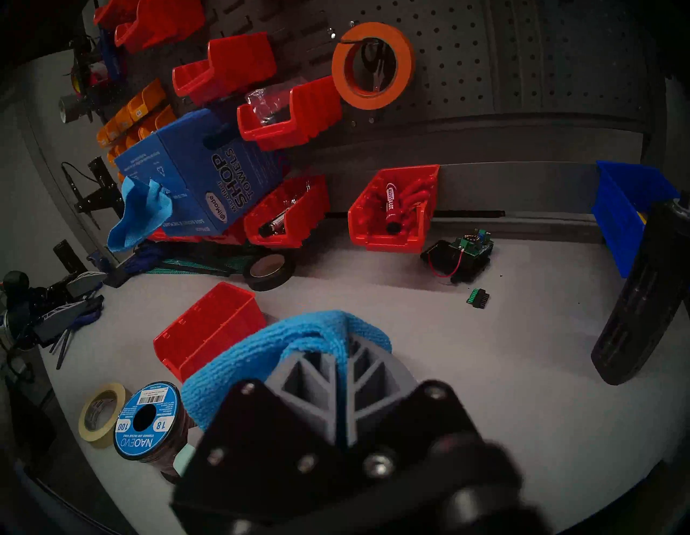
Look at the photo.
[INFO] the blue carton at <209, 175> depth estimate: 0.396m.
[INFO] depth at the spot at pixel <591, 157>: 0.319m.
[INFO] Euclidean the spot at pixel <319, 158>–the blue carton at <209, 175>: 0.224m.
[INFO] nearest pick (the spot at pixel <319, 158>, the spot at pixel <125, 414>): The spot at pixel <125, 414>.
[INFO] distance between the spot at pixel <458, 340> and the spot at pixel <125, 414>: 0.422m.
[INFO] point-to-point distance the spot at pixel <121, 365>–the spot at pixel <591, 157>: 0.904m.
